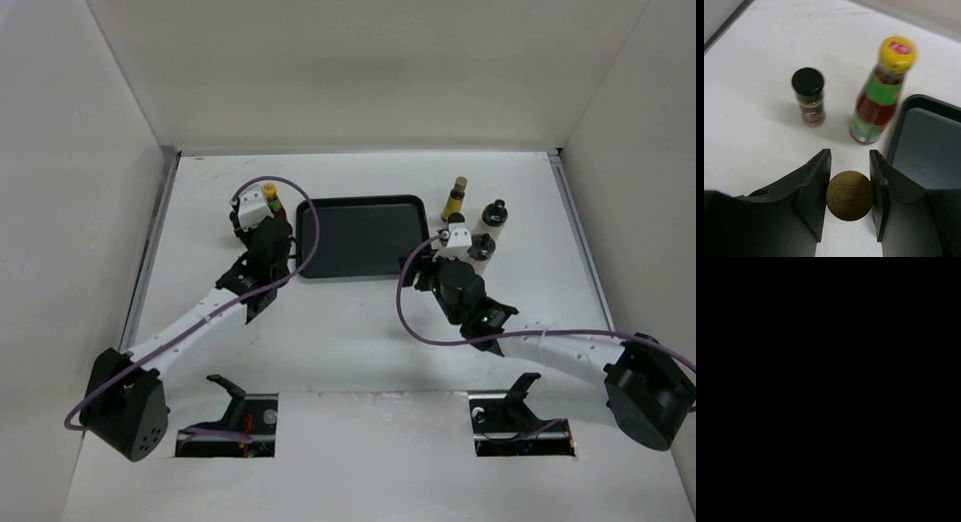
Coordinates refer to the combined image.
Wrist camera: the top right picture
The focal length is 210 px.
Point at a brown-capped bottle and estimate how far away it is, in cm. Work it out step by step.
Pixel: (850, 196)
Edge pixels: (849, 170), (849, 221)
Size in the image = 221 - 170 = 51 px
Real size ≈ 2.6 cm
Depth = focal length * real size / size in the image = 210 * 2.6 / 51 = 10.7 cm
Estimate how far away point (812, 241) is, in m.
0.089
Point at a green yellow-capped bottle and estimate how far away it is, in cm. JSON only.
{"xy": [879, 96], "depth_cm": 21.9}
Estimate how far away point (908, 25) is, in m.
0.462
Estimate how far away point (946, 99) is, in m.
0.399
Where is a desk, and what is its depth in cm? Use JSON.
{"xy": [754, 134], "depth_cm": 32.9}
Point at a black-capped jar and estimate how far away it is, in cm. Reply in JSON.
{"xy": [809, 96], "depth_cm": 25.5}
